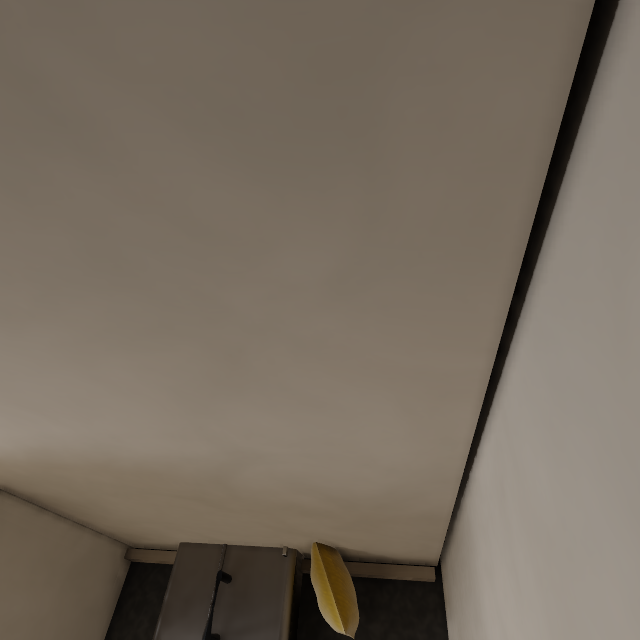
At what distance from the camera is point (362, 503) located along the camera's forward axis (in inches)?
52.10

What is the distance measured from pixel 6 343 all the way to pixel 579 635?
1.00 m

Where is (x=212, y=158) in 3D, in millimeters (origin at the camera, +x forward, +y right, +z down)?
(432, -120, -180)

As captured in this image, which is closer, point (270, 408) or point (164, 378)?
point (164, 378)

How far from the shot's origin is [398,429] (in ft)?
2.92

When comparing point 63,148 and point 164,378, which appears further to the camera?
point 164,378

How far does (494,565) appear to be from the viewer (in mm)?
832

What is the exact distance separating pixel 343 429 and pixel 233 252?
545 mm

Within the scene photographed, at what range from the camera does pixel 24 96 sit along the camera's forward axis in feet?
1.31

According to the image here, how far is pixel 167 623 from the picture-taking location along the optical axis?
1.84 m

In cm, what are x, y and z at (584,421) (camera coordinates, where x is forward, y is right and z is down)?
(40.2, 27.5, 10.5)

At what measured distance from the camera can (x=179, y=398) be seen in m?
0.86

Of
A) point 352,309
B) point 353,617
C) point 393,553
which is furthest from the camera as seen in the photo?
point 393,553

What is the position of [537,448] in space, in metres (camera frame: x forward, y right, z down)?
(0.541, 0.304, 0.179)

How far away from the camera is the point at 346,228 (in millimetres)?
488

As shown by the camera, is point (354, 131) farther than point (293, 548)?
No

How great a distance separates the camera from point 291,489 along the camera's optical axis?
1.27 m

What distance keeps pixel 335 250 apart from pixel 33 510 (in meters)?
1.95

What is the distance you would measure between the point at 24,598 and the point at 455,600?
1.77m

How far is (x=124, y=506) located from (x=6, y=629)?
0.64 meters

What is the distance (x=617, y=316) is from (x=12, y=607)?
7.459 feet

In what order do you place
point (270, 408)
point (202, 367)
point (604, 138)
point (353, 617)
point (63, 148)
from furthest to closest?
point (353, 617) > point (270, 408) > point (202, 367) > point (63, 148) > point (604, 138)

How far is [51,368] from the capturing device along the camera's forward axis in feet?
2.65
